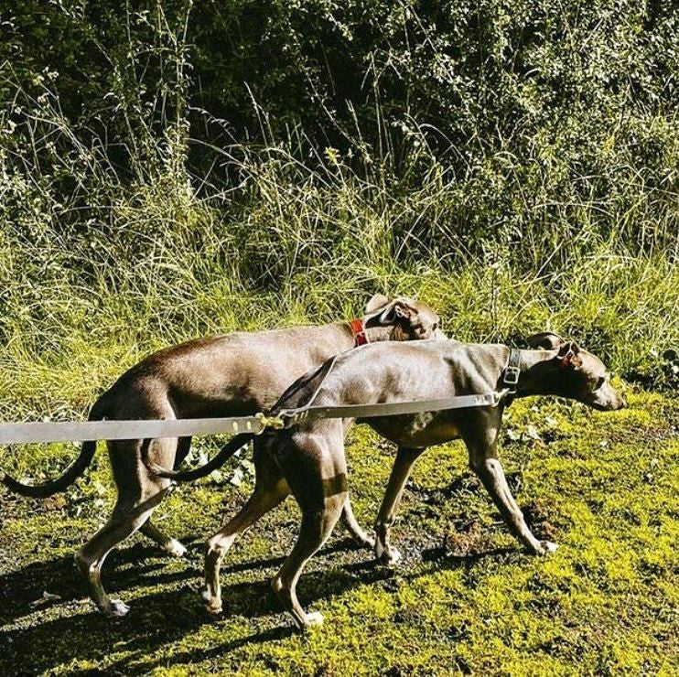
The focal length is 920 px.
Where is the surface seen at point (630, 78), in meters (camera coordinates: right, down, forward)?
(2.64, -2.36, 8.37)

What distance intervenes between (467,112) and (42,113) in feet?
12.0

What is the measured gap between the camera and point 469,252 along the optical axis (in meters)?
7.69

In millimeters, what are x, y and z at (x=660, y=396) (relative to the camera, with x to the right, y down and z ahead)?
(2327, 422, 6695)

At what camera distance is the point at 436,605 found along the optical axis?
464cm

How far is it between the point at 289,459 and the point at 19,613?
5.66ft

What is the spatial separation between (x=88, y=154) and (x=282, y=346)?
343 cm

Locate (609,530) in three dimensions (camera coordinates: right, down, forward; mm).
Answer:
(1530, 1085, 5223)

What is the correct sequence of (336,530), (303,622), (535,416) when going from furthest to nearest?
1. (535,416)
2. (336,530)
3. (303,622)

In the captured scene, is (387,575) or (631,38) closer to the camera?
(387,575)

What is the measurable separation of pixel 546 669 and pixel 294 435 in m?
1.56

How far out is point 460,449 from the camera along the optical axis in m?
6.13

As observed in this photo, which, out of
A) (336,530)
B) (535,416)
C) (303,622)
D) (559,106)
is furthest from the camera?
(559,106)

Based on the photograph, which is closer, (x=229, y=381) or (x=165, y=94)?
(x=229, y=381)

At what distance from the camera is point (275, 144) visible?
27.8 feet

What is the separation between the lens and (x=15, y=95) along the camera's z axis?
8.10 meters

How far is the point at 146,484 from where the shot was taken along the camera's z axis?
14.8 ft

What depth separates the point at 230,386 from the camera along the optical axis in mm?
4941

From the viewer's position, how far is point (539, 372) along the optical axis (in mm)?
5176

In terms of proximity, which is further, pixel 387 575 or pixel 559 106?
pixel 559 106

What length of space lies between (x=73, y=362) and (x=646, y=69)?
5.75 meters

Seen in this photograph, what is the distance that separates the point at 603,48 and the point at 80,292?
4862 mm

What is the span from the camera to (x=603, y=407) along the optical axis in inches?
216
